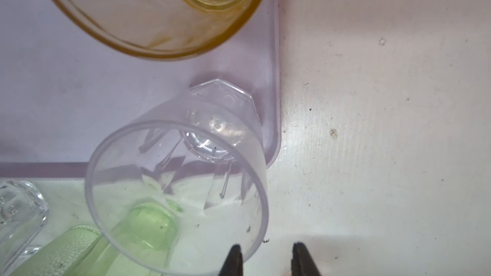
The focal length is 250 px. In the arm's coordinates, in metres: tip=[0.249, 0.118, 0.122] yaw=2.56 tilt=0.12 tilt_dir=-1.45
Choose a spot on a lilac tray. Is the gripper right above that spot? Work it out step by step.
Lilac tray: pixel (28, 91)
Where the gripper would land: (271, 131)
Offset right in the image ≈ -0.188 m
Offset up in the image ≈ 0.026 m
Image right, in the arm's axes = (cos(yaw), sin(yaw)) = (cos(2.56), sin(2.56)) = (-0.836, 0.549)
Image up, in the arm's axes = (-sin(yaw), cos(yaw)) = (-0.549, -0.836)
Move = offset right × image right + offset up × image up = -0.188 × (-0.836, 0.549) + 0.026 × (-0.549, -0.836) = (0.143, -0.125) m
New position = tip + move = (0.249, 0.118) + (0.143, -0.125) = (0.392, -0.007) m
Length of the move = √(0.143² + (-0.125)²) = 0.190 m
Lined up (within 0.02 m)? 0.190 ≥ 0.02, so no
